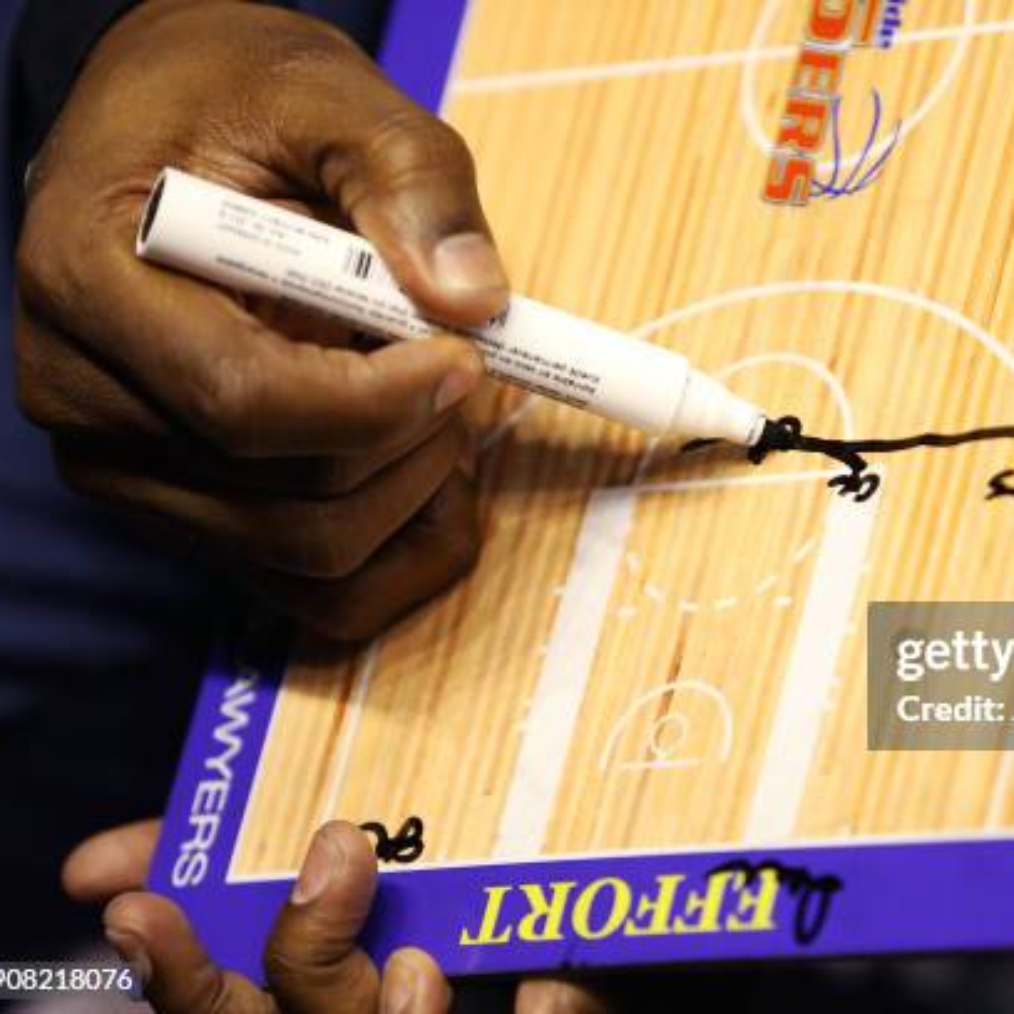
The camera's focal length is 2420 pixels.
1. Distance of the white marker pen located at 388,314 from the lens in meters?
0.445 meters
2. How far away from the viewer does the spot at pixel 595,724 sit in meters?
0.461 meters
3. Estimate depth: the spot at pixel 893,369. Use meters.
0.455 meters
